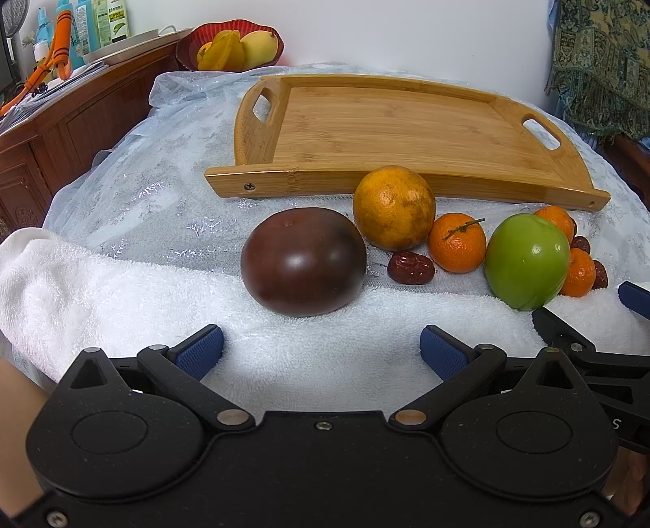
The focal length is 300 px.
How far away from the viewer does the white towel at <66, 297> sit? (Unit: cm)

14.6 cm

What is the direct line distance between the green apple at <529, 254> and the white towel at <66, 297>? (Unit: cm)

28.8 cm

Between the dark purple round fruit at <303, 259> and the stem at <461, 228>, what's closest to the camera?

the dark purple round fruit

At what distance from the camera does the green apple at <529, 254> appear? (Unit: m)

0.142 m

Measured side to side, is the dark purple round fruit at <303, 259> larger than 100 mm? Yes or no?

no

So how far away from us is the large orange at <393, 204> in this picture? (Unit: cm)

16.9 cm

